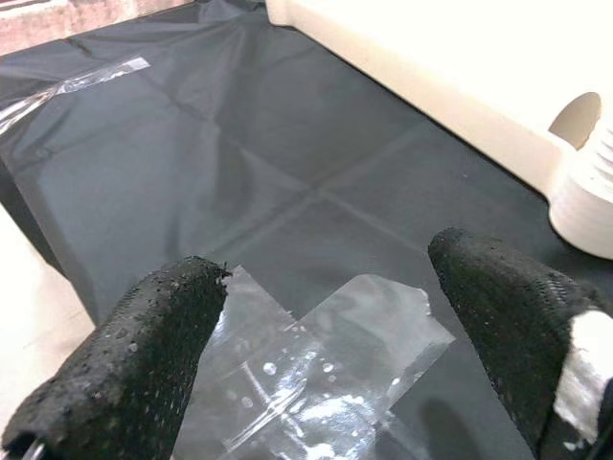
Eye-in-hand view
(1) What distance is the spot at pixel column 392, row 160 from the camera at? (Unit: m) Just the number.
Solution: 0.276
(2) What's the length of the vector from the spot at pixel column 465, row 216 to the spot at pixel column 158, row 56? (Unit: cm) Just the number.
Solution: 42.8
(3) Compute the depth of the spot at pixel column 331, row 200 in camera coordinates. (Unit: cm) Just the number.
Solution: 25.1
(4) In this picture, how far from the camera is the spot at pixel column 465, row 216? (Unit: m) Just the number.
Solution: 0.230
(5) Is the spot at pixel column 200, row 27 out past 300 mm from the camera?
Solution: yes
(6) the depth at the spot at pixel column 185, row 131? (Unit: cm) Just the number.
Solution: 33.0
